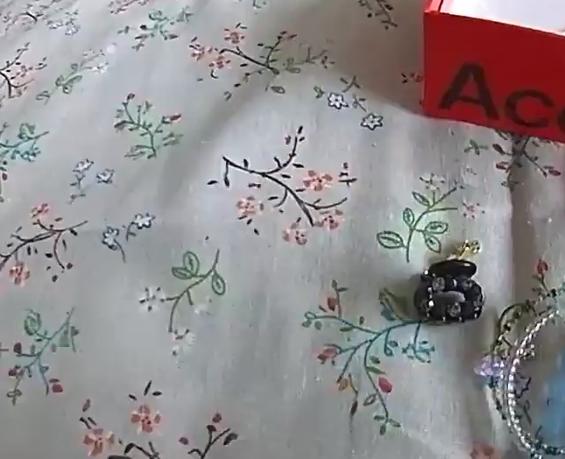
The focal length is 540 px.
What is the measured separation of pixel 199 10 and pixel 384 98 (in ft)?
0.45

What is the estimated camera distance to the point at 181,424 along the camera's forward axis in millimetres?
173

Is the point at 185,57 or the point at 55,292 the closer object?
the point at 55,292

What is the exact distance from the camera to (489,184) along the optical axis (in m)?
0.21

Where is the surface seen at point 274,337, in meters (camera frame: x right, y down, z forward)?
(-0.003, 0.038, 0.186)

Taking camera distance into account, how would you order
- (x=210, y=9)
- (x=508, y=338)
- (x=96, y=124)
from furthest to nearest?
(x=210, y=9)
(x=96, y=124)
(x=508, y=338)

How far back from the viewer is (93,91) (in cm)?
27.5

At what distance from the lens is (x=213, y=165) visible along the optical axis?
222mm

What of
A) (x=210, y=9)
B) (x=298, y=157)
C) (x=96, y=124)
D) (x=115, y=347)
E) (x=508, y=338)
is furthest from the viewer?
(x=210, y=9)

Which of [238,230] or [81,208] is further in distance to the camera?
[81,208]

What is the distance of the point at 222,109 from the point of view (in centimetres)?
24.6

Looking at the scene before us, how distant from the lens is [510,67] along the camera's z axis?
0.19 meters

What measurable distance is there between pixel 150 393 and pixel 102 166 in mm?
113

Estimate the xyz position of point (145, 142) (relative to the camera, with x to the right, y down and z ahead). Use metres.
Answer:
(-0.064, -0.042, 0.246)

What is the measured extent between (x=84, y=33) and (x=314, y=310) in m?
0.24

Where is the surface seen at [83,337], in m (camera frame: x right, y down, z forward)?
(-0.077, 0.038, 0.194)

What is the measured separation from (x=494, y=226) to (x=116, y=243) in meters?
0.15

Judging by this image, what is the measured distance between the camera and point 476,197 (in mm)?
203

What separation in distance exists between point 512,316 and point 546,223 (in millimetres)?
42

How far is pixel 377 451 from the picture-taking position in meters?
0.16

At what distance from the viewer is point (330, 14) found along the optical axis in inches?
10.77

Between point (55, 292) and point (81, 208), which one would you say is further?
point (81, 208)

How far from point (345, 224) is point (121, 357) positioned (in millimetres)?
97
